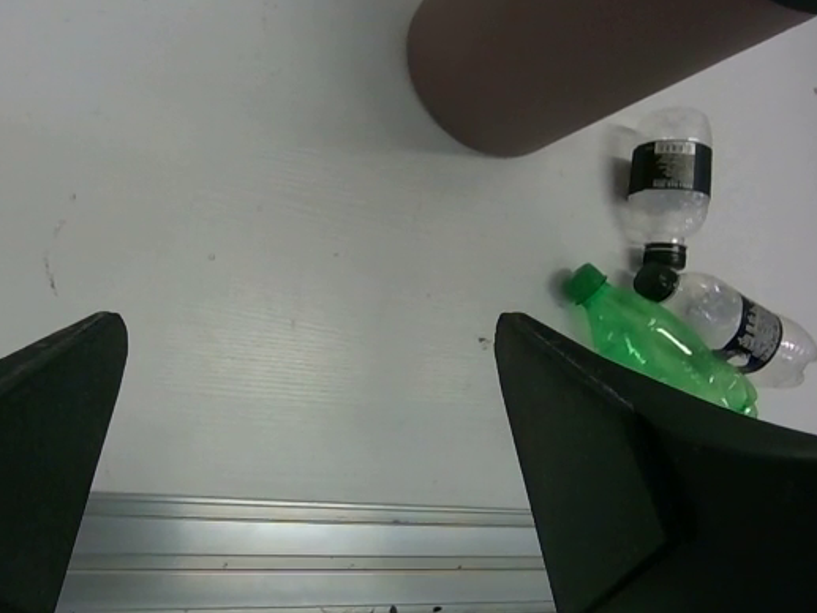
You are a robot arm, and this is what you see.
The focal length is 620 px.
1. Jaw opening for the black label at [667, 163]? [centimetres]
roughly 3.9 centimetres
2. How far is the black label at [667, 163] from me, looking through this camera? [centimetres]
roughly 49.4 centimetres
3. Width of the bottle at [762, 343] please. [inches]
roughly 1.9 inches
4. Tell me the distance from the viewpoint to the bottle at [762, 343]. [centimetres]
roughly 47.5 centimetres
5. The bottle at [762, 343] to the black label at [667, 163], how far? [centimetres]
roughly 15.8 centimetres
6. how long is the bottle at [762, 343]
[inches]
roughly 5.7 inches
